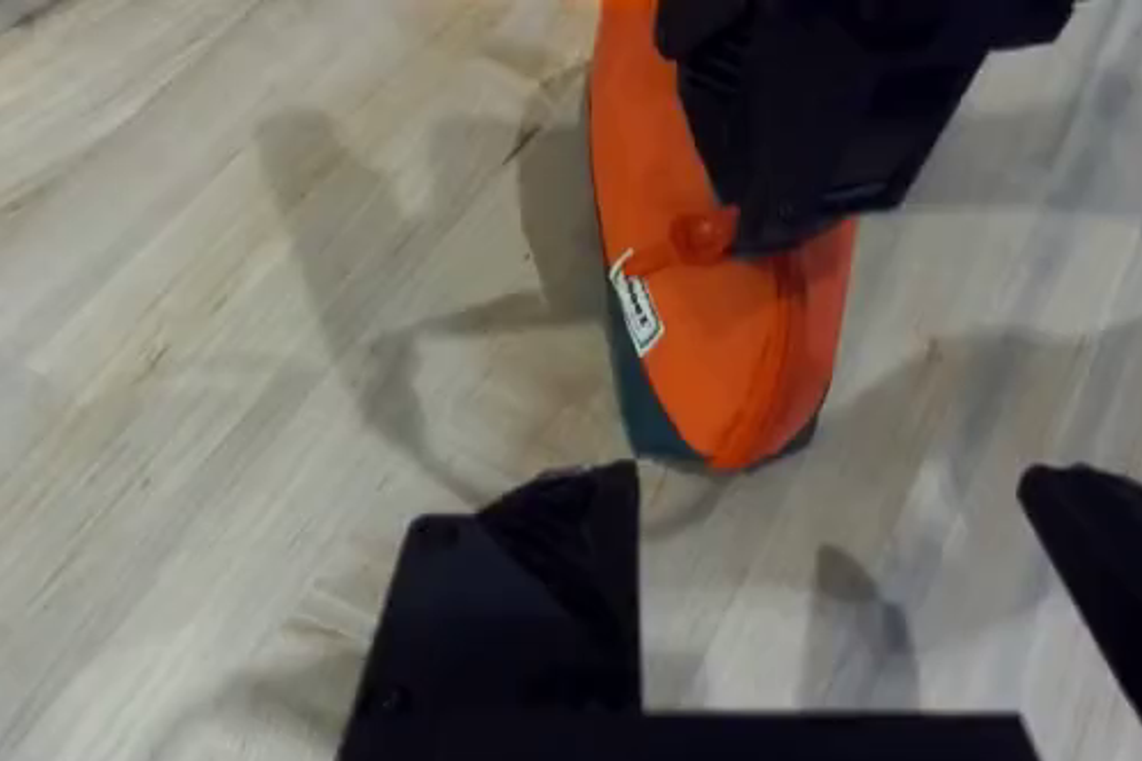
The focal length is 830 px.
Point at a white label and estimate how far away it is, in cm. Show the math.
Position in the image: (640, 317)
Opposite edges: (617, 261), (653, 347)
Size in the image = sqrt((653 - 617)^2 + (347 - 261)^2) = 93 px
Real size: about 3.7 cm
Depth = focal length * real size / size in the image = 830 * 3.7 / 93 = 33.0 cm
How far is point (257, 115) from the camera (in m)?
0.363
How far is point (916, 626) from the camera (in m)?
0.336
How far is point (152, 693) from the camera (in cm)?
28.0
